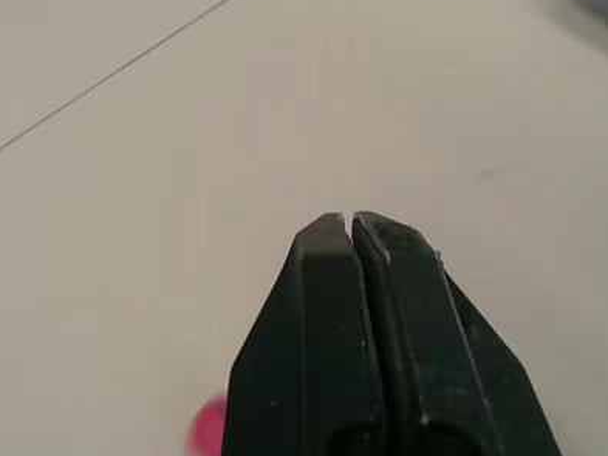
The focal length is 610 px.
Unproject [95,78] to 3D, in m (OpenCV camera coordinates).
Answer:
(-0.097, -0.070, 0.280)

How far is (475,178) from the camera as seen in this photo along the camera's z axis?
20.5cm

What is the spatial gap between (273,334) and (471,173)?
0.15 metres

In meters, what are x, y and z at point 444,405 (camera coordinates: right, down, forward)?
(0.013, 0.017, 0.060)

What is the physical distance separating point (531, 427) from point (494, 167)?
155 mm

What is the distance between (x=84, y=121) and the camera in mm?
266

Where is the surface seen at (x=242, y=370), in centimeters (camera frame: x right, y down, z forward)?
(-0.6, 1.5, 6.6)

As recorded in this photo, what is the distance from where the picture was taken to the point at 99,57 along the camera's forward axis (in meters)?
0.29

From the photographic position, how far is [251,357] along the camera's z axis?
0.219 feet

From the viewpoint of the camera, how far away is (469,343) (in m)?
0.07

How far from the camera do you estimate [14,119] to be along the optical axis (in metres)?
0.28

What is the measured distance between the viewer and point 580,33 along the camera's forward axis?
0.747 ft

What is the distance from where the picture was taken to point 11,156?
26.5cm

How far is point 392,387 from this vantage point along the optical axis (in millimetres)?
64

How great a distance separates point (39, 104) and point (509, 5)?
0.699 ft
